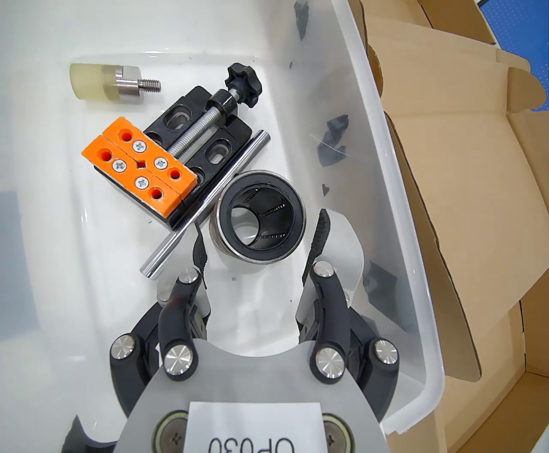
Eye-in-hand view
Distance of the rod located at (x=209, y=197) from the lens? Use a full sentence. -> The camera is separated from the rod located at (x=209, y=197) by 15.9 centimetres.
What's the depth to the spot at (x=166, y=72)? Use a full sentence. -> The camera sees the spot at (x=166, y=72) at a depth of 17.6 centimetres.
Is distance camera to the spot at (x=226, y=325) smaller than 10 centimetres? -> no
